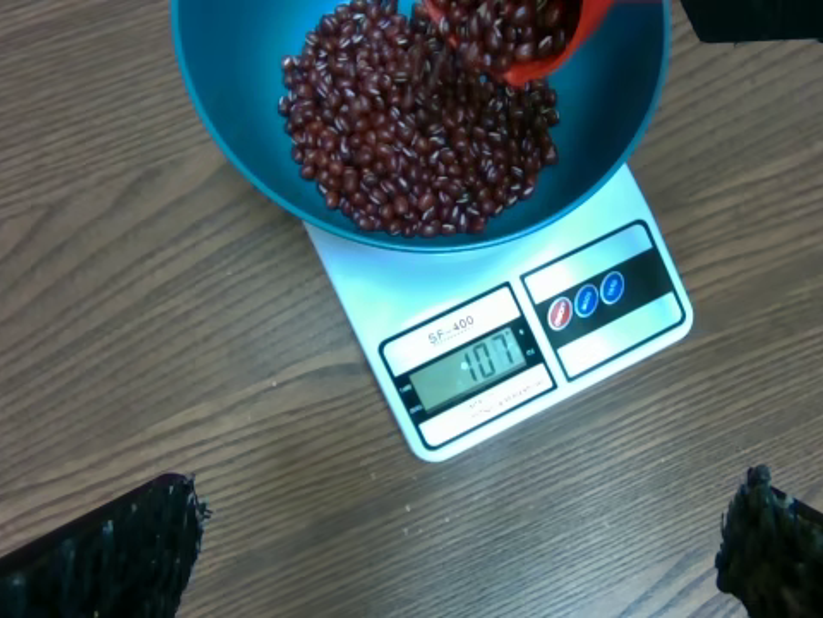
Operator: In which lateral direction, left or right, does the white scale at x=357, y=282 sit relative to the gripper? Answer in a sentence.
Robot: For the white scale at x=357, y=282, it's left.
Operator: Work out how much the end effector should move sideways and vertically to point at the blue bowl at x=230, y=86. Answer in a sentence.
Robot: 3.5 inches to the left and 2.2 inches up should do it.
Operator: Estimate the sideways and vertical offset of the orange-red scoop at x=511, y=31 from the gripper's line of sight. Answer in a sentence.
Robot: Move 0.5 inches to the right and 2.9 inches up.
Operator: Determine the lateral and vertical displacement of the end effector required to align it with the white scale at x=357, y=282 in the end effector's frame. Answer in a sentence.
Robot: In the gripper's own frame, pointing the fingers straight at the white scale at x=357, y=282 calls for a shift of 2.0 inches to the left and 1.1 inches down.
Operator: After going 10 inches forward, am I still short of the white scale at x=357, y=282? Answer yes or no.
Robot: no
